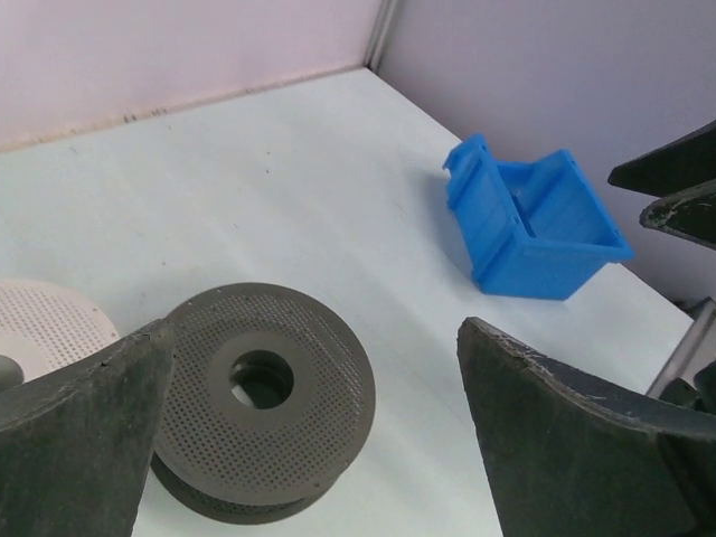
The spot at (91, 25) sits 55.1 cm from the camera.
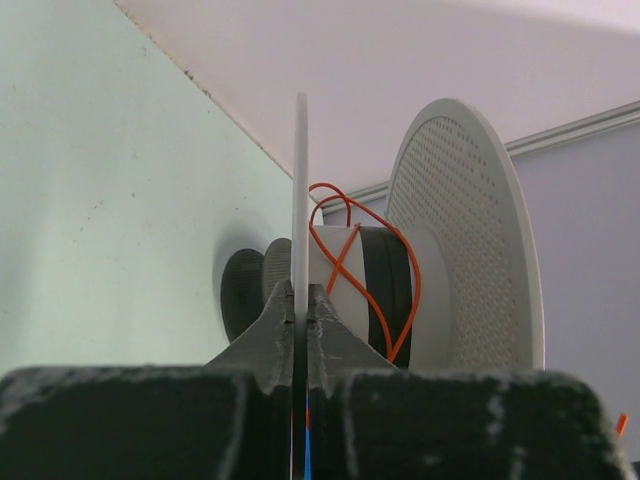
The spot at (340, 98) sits 76.5 cm from the camera.
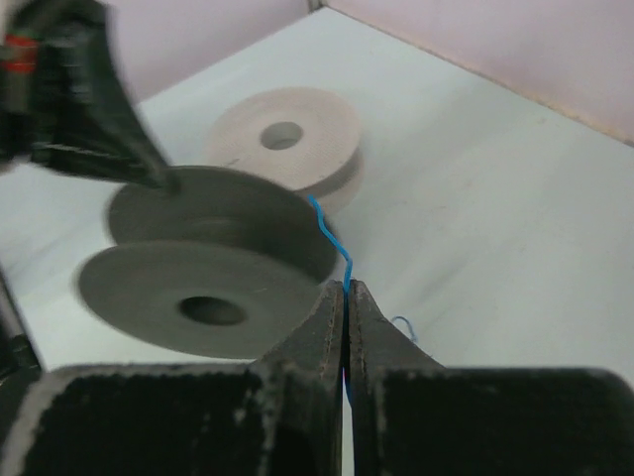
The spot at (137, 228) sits 34.1 cm from the camera.
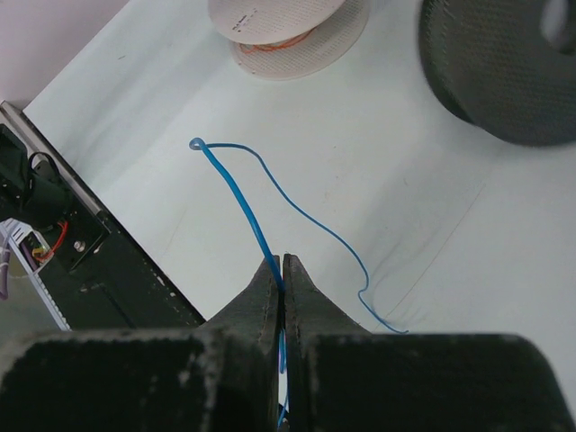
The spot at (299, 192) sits 43.1 cm from the camera.
